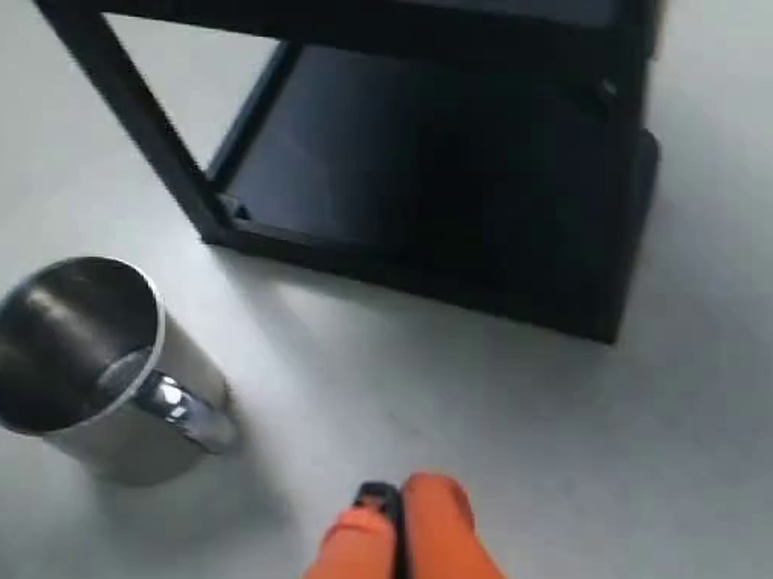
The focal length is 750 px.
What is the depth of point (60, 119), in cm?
50.0
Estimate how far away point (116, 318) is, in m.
0.37
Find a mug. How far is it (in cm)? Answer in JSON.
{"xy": [81, 368], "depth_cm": 37.9}
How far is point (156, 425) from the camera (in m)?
0.32
